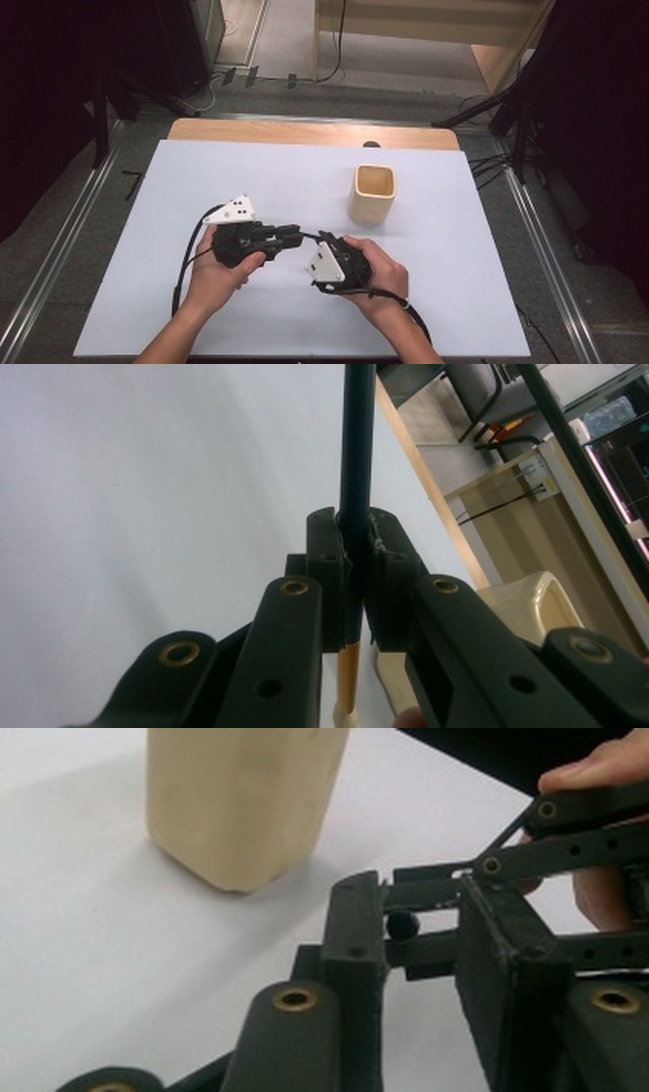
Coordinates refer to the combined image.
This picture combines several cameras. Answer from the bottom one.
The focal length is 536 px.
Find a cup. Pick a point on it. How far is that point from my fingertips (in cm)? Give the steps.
Where the fingertips would meet: at (414, 922), depth ≈ 11.2 cm
Cup: at (244, 766), depth ≈ 24.6 cm
Forward = object depth - fingertip depth = 24.6 - 11.2 = 13.4 cm
Right of the fingertips ≈ -6.6 cm
Down from the fingertips ≈ -7.0 cm
Distance = √(forward² + right² + down²) = √(13.4² + (-6.6)² + (-7.0)²) = 16.5 cm
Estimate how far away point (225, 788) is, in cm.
25.6
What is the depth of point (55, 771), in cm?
34.2
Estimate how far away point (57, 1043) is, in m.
0.217
